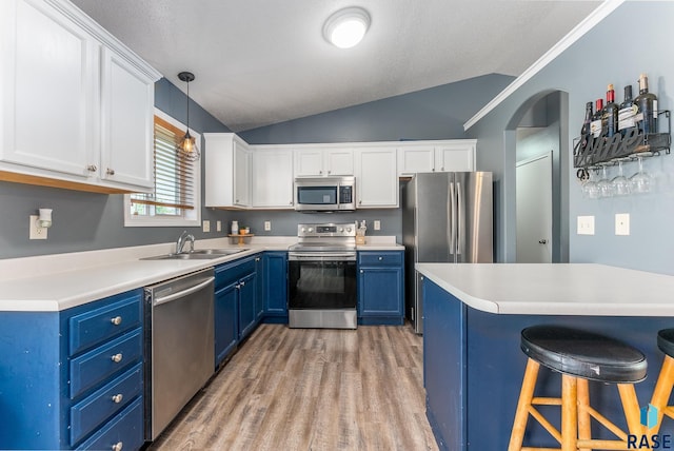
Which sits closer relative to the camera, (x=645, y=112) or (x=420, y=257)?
(x=645, y=112)

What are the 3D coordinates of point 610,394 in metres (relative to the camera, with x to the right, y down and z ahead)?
(1.08, 0.67, 1.13)

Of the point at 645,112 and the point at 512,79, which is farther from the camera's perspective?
the point at 512,79

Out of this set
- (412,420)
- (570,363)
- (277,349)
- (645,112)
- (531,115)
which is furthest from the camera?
(531,115)

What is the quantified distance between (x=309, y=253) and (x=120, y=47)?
2.20 meters

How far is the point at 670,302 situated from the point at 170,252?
9.70 ft

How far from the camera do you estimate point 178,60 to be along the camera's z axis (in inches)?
87.7

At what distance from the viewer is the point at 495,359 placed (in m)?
1.16

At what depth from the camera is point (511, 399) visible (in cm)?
116

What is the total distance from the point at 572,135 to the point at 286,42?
2146mm

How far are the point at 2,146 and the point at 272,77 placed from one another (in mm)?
2069

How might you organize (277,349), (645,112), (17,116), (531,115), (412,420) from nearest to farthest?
(17,116), (645,112), (412,420), (277,349), (531,115)

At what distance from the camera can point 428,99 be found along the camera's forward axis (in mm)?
3750

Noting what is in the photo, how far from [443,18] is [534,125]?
206 cm

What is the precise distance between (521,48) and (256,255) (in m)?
3.49

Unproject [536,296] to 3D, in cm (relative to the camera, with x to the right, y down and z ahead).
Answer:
(65, 23, 93)

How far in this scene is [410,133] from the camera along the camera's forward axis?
3754mm

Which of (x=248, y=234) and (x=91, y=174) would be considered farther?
(x=248, y=234)

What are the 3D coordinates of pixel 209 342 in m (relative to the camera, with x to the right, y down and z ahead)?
(-0.88, 0.81, 1.97)

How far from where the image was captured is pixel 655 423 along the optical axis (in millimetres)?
964

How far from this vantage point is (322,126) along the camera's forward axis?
3.79m

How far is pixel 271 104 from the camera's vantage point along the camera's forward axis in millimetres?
3250

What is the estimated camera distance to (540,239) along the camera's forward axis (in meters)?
3.62
